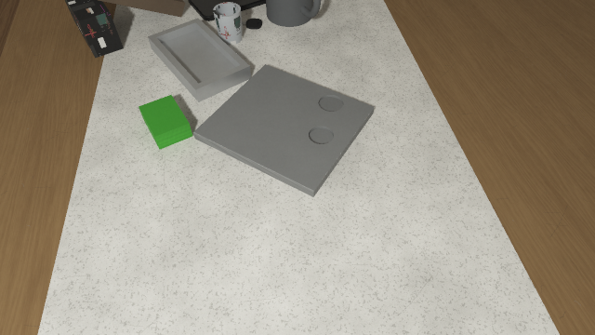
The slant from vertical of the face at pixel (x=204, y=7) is 89°.
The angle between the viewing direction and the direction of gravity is 39°.
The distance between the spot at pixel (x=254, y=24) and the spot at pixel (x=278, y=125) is 8.4 inches.
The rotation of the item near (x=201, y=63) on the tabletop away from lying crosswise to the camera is 53°.
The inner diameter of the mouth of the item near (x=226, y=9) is 1.2 inches.
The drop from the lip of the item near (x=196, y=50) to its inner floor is 0.4 inches.
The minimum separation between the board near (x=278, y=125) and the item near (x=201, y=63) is 0.3 inches.
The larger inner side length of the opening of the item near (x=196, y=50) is 4.6 inches.
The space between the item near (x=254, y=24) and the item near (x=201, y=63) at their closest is 1.6 inches.
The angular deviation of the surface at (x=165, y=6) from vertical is 0°.
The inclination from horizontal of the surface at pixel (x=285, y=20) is 90°.
